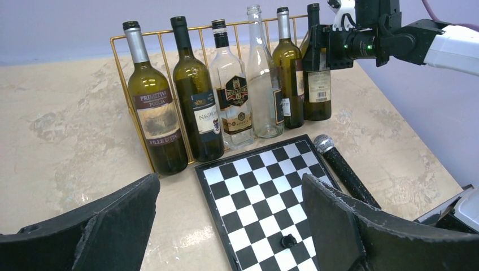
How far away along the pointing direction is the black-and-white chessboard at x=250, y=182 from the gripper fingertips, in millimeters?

209 mm

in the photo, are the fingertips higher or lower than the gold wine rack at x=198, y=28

Lower

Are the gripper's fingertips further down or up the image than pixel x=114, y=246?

Up

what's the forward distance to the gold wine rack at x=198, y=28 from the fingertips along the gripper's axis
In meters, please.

0.410 m

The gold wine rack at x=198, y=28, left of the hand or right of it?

Left

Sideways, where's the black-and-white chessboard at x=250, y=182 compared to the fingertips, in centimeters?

Right by 2.5 cm

